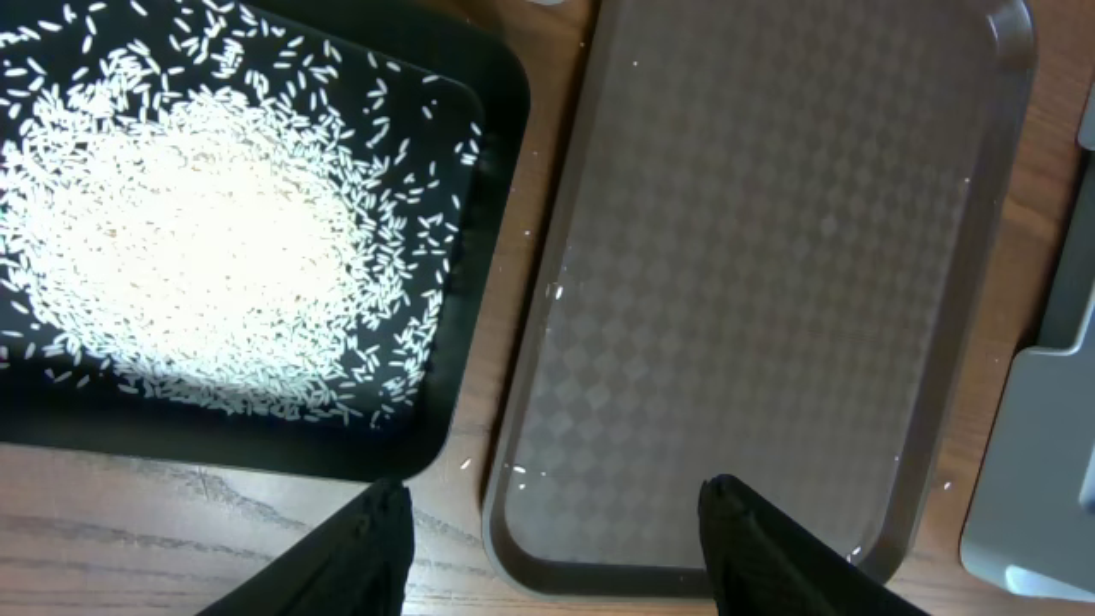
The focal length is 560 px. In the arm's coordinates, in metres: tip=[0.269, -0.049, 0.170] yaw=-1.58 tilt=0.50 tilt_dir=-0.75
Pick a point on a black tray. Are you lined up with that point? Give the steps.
Black tray: at (105, 421)
Spot straight below the gripper: (417, 346)
Gap right in the picture: about -0.120 m
Gap up in the picture: about -0.022 m
Picture right, in the arm's axes = (cos(yaw), sin(yaw)) = (cos(-1.58), sin(-1.58)) = (-0.009, -1.000)
Picture up, in the arm's axes = (-sin(yaw), cos(yaw)) = (1.000, -0.009)
Move = gap right * picture right + gap up * picture up = -0.120 * (-0.009, -1.000) + (-0.022) * (1.000, -0.009) = (-0.021, 0.120) m
Target = tip + move = (0.269, -0.049) + (-0.021, 0.120) = (0.248, 0.071) m
Length of the move = sqrt((-0.021)^2 + 0.120^2) = 0.122 m
Lined up (within 0.02 m)? 0.122 >= 0.02, so no
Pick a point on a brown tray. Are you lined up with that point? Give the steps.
Brown tray: at (796, 127)
Spot straight below the gripper: (417, 346)
Gap right in the picture: about 0.212 m
Gap up in the picture: about 0.118 m
Picture right, in the arm's axes = (cos(yaw), sin(yaw)) = (cos(-1.58), sin(-1.58)) = (-0.009, -1.000)
Picture up, in the arm's axes = (-sin(yaw), cos(yaw)) = (1.000, -0.009)
Move = gap right * picture right + gap up * picture up = 0.212 * (-0.009, -1.000) + 0.118 * (1.000, -0.009) = (0.116, -0.213) m
Target = tip + move = (0.269, -0.049) + (0.116, -0.213) = (0.385, -0.262) m
Length of the move = sqrt(0.116^2 + (-0.213)^2) = 0.243 m
Lined up (within 0.02 m)? 0.243 >= 0.02, so no
